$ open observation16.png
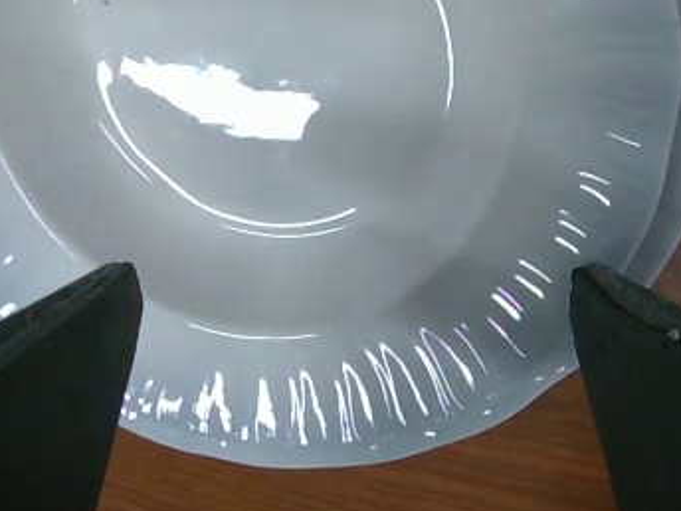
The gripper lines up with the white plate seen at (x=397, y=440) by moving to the right.
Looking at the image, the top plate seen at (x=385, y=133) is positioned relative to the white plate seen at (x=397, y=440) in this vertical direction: up.
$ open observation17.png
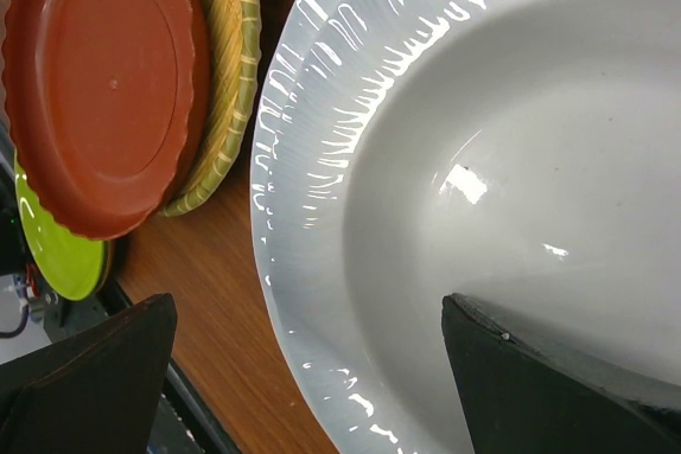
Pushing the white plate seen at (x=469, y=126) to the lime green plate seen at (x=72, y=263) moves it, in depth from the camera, farther
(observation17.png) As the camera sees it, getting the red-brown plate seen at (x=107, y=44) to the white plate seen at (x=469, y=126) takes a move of 6.3 inches to the right, 3.2 inches down and 5.1 inches back.
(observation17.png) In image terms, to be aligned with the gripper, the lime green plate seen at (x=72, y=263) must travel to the right.
